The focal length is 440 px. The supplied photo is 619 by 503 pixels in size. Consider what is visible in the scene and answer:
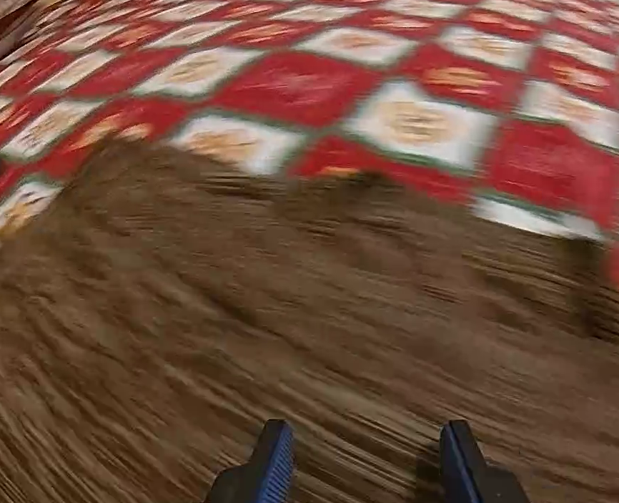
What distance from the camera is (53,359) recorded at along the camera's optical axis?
0.148 meters

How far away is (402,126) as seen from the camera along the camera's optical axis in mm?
270

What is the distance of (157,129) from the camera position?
0.283m

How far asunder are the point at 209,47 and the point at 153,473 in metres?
0.370

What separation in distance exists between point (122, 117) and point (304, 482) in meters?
0.290

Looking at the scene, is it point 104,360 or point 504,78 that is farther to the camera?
point 504,78

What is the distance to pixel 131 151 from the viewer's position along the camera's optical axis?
0.236 metres

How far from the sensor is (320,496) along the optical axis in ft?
0.370

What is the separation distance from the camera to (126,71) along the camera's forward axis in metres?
0.374

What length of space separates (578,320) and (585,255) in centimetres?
3.4

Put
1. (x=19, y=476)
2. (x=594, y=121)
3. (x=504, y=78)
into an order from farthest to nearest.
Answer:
(x=504, y=78)
(x=594, y=121)
(x=19, y=476)

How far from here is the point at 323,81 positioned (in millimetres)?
306

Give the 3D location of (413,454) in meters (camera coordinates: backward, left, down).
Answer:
(-0.119, -0.031, 0.061)

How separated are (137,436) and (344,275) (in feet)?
0.334

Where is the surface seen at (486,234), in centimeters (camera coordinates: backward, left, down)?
(-19.9, -8.4, -1.0)

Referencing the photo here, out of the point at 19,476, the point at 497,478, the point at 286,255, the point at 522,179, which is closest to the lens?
the point at 497,478

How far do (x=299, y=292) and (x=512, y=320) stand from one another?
8.4 cm

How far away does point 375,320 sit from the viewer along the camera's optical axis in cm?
15.7

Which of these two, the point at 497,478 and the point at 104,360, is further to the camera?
the point at 104,360

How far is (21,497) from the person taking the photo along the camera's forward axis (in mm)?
115

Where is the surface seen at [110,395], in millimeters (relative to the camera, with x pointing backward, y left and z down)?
(-139, 72, 48)

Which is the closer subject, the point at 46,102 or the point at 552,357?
the point at 552,357

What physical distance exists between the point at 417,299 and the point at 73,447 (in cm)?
14.2
